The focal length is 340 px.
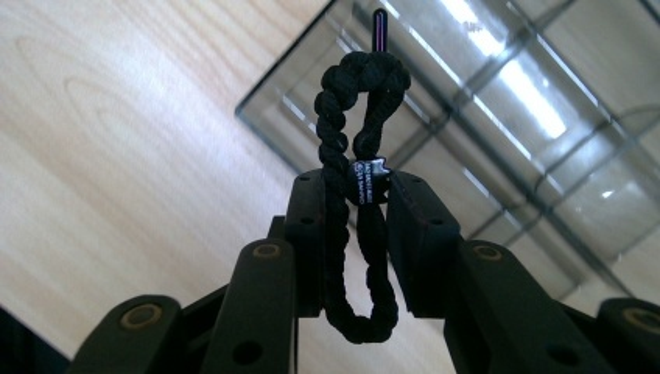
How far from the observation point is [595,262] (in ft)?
0.570

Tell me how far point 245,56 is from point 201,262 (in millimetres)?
112

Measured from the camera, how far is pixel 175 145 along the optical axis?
175 millimetres

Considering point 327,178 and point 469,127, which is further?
point 469,127

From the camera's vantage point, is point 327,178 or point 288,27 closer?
point 327,178

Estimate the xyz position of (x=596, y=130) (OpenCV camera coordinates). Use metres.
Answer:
(0.126, -0.027, 0.159)

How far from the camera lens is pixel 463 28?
15.3 centimetres

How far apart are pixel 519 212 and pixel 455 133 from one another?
5.3cm

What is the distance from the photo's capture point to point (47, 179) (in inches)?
7.25

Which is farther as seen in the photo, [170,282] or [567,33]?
[170,282]

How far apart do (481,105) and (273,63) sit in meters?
0.101

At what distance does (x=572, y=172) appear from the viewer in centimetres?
16.4

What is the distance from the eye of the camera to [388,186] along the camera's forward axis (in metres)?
0.099

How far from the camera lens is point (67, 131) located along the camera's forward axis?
17.7cm

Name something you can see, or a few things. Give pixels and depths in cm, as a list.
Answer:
- box (498, 117): 16.1 cm

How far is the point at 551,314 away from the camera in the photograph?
0.053 meters

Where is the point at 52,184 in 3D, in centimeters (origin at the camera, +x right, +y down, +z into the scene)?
(-15.2, -0.1, 18.5)

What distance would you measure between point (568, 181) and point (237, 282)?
17.1cm
